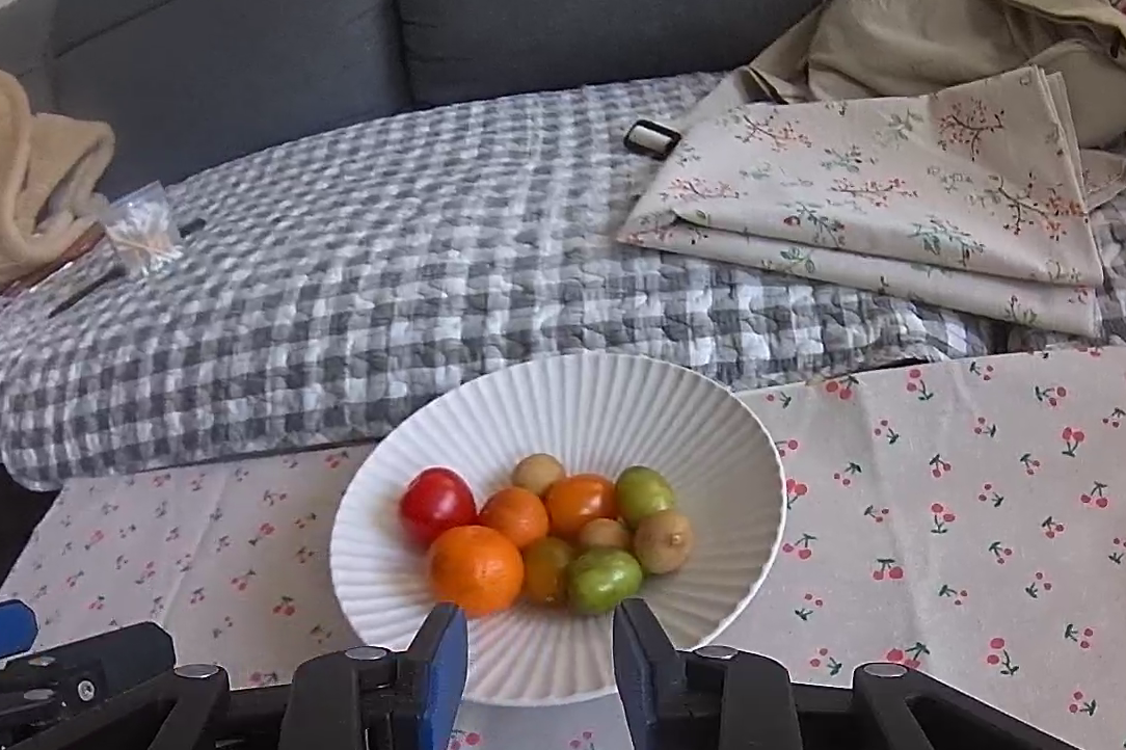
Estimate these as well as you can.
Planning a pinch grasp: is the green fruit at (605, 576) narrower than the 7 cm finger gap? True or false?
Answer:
true
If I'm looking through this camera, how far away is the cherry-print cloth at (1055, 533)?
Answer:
About 30.5 cm from the camera.
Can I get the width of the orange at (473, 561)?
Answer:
I'd estimate 4.1 cm.
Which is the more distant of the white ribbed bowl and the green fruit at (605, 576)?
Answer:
Looks like the white ribbed bowl.
